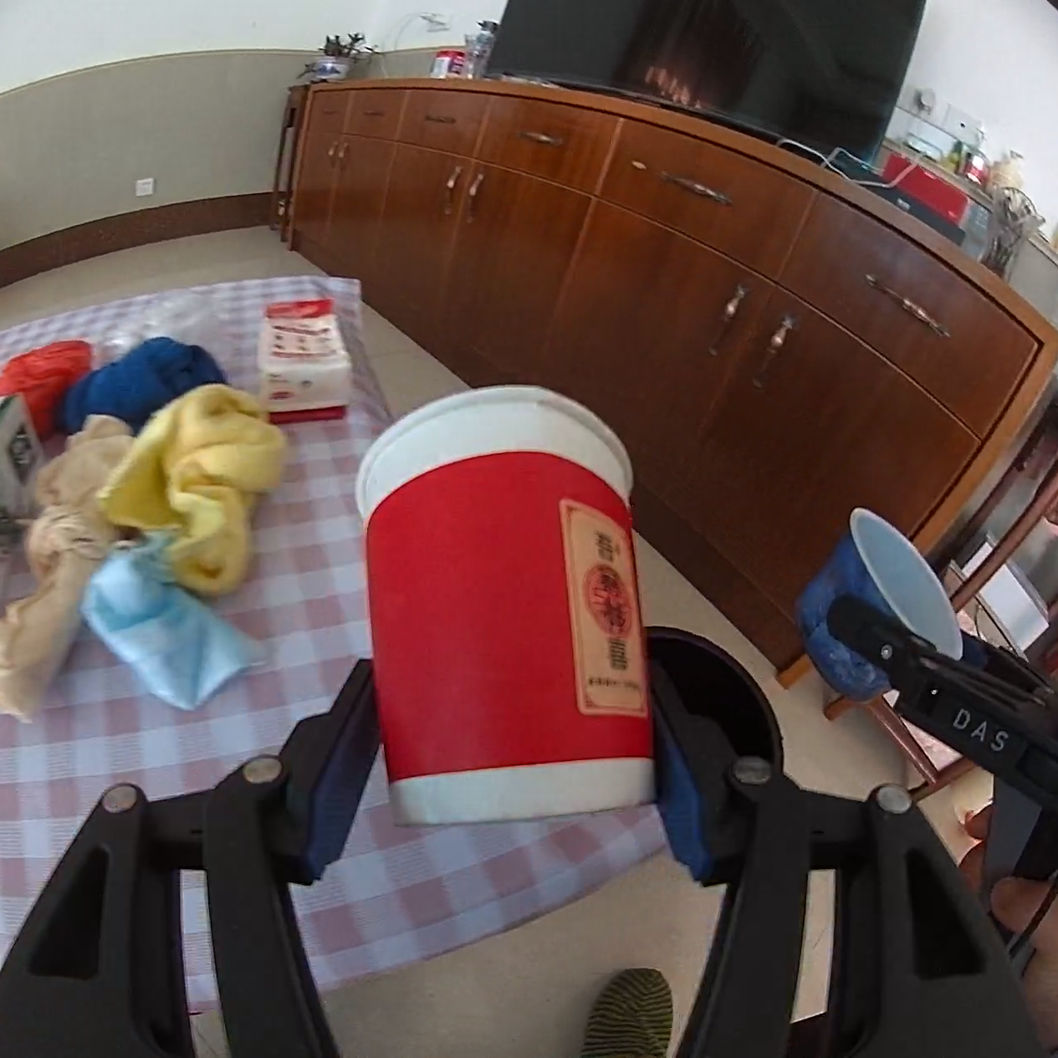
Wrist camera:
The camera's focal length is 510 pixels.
[request] Moving the center of a region of interest from the upright red paper cup over to the tissue pack, is the horizontal move to the left or right?
[reply] left
[request] If the tissue pack were moved slightly rightward in the frame, would it get farther from the upright red paper cup in the image?
[reply] no
[request] Sorting the upright red paper cup and the tissue pack by pixel row counted from the top, largest first, which ends up first in the list: the tissue pack or the upright red paper cup?
[reply] the upright red paper cup
[request] In a top-to-bottom list of what's in the photo, would the upright red paper cup be placed after the tissue pack?
[reply] yes
[request] In a depth map coloured red for near and blue for far, would the tissue pack be redder than the upright red paper cup?
[reply] no
[request] If the robot turned its wrist camera as little as possible so that the bin located at [720, 698] just slipped out of view, would it turn right or left?
[reply] left
